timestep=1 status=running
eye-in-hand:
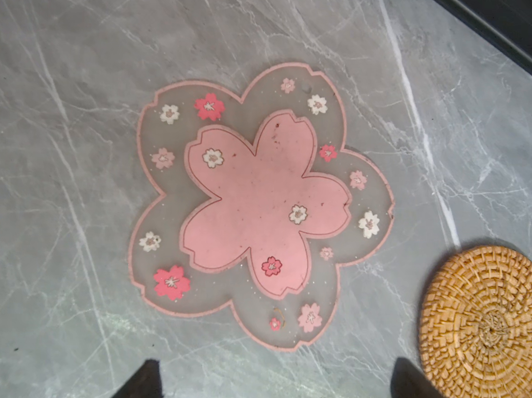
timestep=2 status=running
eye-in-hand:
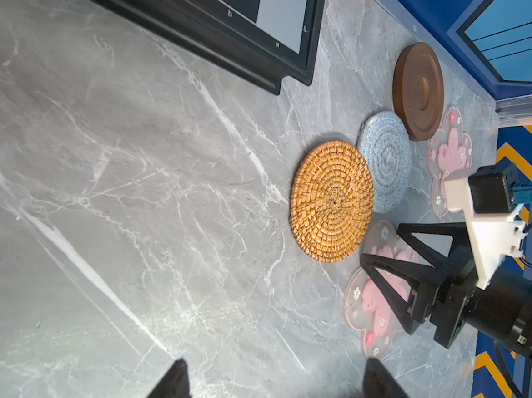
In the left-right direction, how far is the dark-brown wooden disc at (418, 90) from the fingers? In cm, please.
17.8 cm to the right.
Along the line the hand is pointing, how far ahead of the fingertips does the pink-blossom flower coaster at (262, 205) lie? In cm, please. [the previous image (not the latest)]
9.5 cm.
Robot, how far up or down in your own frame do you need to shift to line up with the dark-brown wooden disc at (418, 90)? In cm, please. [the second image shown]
3.5 cm up.
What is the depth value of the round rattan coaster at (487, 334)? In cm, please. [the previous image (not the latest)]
19.9 cm.
